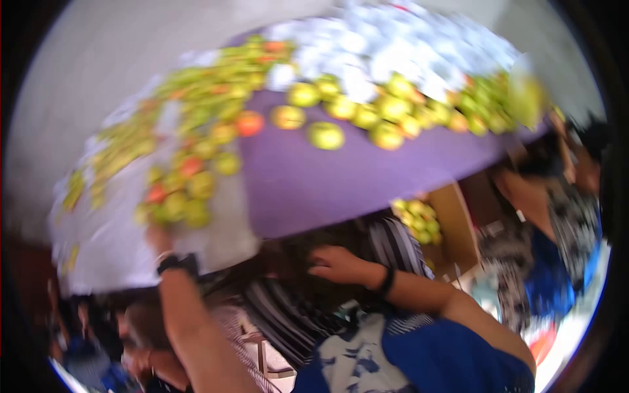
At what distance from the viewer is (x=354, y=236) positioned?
0.71 metres

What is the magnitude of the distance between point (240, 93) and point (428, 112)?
1.676 ft

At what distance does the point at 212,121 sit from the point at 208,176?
6.54 inches

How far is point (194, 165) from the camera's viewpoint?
441 mm

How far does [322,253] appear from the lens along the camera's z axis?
1.273 ft

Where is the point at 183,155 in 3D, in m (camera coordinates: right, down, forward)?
(-0.325, -0.103, 0.444)

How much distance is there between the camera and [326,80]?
0.45 m

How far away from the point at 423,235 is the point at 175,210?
872mm

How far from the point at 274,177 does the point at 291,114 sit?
154 millimetres

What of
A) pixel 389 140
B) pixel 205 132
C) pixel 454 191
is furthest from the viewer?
pixel 454 191

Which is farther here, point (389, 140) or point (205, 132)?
point (205, 132)

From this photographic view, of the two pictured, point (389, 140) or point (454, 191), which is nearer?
point (389, 140)

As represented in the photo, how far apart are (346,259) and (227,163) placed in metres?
0.34

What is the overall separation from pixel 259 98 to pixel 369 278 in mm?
528

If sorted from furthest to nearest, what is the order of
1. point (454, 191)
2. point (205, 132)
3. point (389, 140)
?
point (454, 191)
point (205, 132)
point (389, 140)

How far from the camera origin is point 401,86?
0.41 metres

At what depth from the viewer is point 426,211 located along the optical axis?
755 mm

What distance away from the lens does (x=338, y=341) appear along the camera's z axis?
0.29 m

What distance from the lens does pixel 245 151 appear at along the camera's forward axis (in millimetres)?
456

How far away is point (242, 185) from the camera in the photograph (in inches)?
17.23

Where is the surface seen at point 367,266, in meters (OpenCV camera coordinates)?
(0.105, 0.127, 0.329)

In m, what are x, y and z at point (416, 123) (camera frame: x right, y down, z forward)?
(0.258, -0.170, 0.409)
